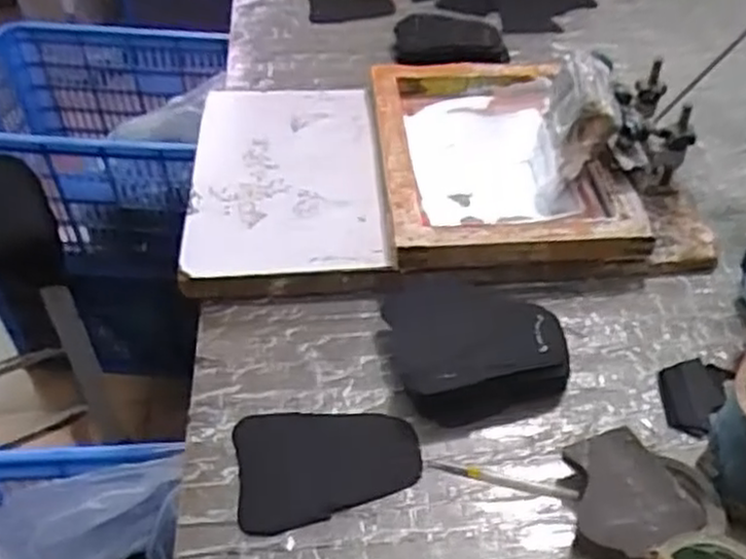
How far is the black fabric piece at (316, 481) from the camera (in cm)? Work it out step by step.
Opposite edges: (238, 476), (423, 463)
Physical size ≈ 15.3 cm
Size in pixels = √((423 − 238)² + (476 − 463)²) = 185 px
Focal length ≈ 770 px
Distance from the camera = focal length × physical size ÷ size in pixels = 770 × 15.3 ÷ 185 = 63.7 cm
